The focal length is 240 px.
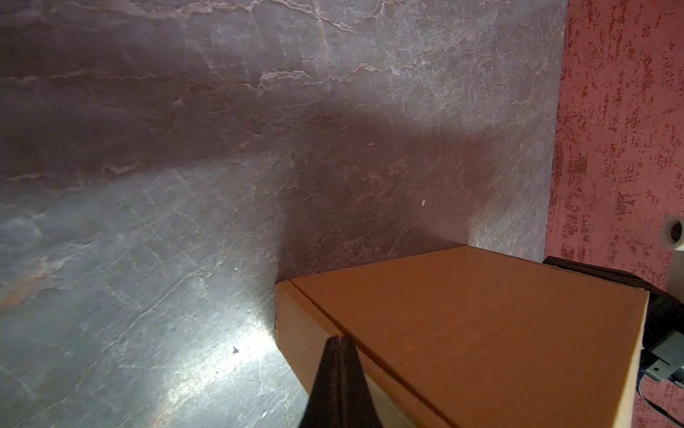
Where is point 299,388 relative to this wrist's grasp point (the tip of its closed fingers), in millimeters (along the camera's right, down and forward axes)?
(-33, 88, 109)

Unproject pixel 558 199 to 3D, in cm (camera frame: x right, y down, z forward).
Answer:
(52.7, -2.7, 57.6)

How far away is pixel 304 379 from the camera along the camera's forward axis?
0.15 m

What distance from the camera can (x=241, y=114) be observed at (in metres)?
0.15

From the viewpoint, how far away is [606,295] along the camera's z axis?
7.00 inches

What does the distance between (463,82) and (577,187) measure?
47.8cm

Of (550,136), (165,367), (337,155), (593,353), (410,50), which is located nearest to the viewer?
(593,353)

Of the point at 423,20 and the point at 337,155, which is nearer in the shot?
the point at 337,155

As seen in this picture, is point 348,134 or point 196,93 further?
point 348,134

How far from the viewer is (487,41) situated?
1.009 feet

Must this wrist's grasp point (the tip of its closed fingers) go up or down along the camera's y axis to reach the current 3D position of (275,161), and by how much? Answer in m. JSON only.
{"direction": "up", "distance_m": 0.084}

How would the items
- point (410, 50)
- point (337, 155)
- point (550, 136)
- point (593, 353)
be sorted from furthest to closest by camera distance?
point (550, 136), point (410, 50), point (337, 155), point (593, 353)

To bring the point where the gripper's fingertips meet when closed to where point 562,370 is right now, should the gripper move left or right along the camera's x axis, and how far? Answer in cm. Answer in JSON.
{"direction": "right", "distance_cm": 9.3}

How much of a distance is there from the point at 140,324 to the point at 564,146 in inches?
30.45

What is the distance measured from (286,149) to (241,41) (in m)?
0.06

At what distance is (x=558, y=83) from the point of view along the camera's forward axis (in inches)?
18.74

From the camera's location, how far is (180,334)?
0.482ft

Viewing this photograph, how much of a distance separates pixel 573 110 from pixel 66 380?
812 millimetres

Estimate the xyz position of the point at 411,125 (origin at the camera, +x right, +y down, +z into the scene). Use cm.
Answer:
(7.3, -8.2, 24.4)

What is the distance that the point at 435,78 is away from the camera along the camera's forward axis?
10.09 inches

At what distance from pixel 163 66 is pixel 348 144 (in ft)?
0.42

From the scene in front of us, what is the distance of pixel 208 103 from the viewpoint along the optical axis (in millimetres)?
140

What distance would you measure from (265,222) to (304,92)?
3.61 inches

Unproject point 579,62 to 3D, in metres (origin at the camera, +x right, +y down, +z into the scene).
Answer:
(0.499, -0.290, 0.498)

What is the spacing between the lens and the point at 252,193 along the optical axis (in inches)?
6.34

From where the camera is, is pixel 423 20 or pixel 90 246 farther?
pixel 423 20

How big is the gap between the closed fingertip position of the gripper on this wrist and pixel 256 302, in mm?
98
